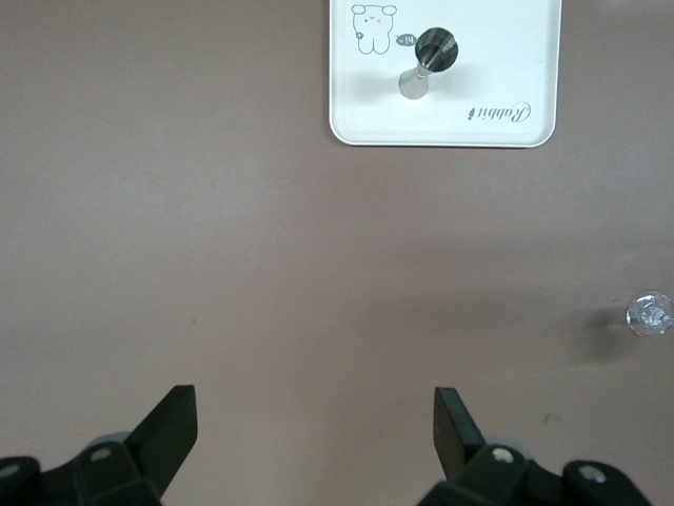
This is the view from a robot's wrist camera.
**Question:** where's the steel jigger seen at [436, 47] from the tool tip, lateral vertical and depth
**Answer:** right 11.2 centimetres, then up 26.1 centimetres, then forward 29.1 centimetres

